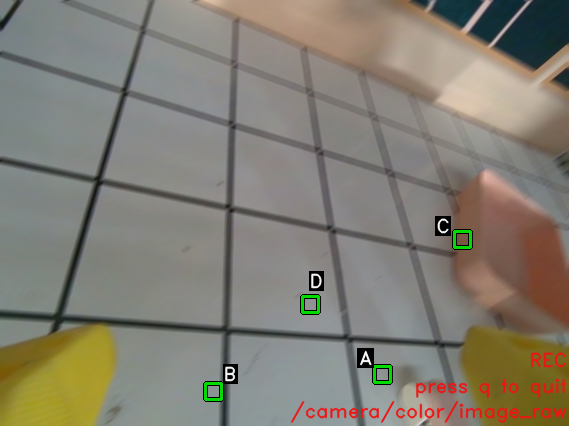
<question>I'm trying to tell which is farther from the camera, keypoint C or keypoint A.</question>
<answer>keypoint C</answer>
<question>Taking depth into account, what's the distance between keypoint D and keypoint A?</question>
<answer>7.8 centimetres</answer>
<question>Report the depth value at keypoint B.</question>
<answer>21.4 centimetres</answer>
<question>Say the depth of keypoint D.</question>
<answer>27.7 centimetres</answer>
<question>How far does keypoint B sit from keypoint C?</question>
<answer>31.2 centimetres</answer>
